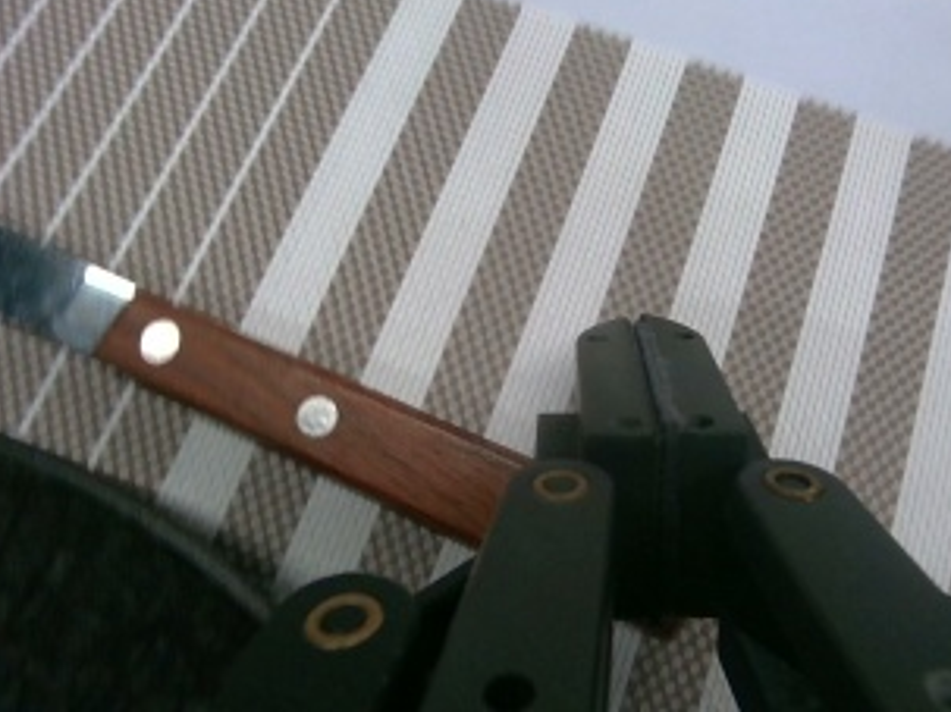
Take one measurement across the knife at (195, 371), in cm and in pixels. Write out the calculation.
Actual size ≈ 1.2 cm
Edge pixels: (182, 400), (219, 323)
Apparent size = √((219 − 182)² + (400 − 323)²) = 85 px
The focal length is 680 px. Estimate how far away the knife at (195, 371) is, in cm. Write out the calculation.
Depth = focal length × actual size ÷ apparent size = 680 × 1.2 ÷ 85 = 9.6 cm
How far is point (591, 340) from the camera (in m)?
0.098
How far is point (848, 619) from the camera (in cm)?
5.1
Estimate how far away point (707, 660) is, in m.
0.104
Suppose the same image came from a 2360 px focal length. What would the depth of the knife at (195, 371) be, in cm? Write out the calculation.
Depth = focal length × actual size ÷ apparent size = 2360 × 1.2 ÷ 85 = 33.3 cm
